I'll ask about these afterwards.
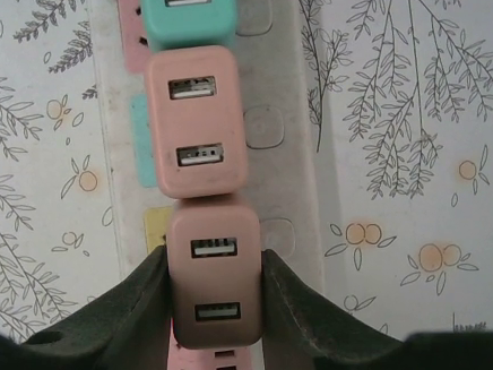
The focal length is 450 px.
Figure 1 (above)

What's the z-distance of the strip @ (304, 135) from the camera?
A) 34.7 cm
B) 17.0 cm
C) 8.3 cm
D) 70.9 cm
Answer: B
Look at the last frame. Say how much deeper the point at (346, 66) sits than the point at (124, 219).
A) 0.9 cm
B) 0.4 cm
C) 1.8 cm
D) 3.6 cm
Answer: D
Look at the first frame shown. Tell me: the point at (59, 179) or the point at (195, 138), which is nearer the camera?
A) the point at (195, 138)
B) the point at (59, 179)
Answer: A
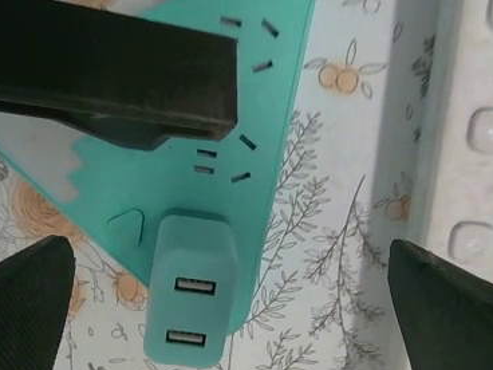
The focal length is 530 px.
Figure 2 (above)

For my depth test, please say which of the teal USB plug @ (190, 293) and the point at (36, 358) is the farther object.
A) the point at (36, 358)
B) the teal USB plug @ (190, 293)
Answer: B
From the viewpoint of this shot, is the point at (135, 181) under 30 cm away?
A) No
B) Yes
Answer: B
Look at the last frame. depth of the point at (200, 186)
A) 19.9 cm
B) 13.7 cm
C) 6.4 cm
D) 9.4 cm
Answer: A
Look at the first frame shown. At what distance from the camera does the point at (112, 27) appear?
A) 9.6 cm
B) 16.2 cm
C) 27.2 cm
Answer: B
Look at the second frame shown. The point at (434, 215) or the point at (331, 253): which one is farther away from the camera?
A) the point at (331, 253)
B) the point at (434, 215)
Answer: A
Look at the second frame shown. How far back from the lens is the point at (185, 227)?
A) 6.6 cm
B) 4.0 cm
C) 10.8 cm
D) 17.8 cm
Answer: D
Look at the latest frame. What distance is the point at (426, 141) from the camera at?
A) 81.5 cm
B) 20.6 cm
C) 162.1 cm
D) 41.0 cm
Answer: B
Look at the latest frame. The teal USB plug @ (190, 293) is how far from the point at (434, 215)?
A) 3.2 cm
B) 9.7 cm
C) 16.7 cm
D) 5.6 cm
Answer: B
